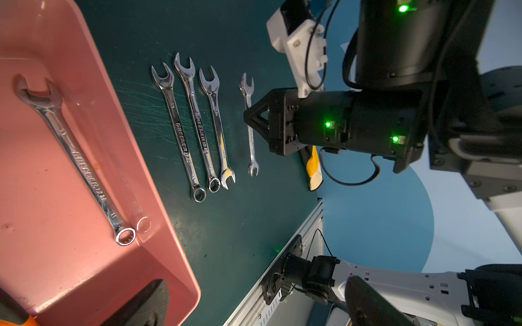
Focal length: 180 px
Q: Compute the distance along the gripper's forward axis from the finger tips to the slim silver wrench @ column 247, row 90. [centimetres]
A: ~28.5 centimetres
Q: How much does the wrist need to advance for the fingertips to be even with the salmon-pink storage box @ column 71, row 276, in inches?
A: ~1.7 inches
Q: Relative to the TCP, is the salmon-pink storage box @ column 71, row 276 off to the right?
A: nope
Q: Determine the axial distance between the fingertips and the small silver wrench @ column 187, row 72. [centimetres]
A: ~19.7 centimetres
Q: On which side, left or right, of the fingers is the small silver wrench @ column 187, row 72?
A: left
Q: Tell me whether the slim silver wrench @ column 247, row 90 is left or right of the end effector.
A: left
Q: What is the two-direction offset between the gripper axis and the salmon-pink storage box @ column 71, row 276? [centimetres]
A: 16.8 centimetres to the left; 6.6 centimetres down
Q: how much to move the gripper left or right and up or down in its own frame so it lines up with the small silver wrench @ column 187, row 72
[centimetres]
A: 9.1 centimetres to the left; 8.5 centimetres up
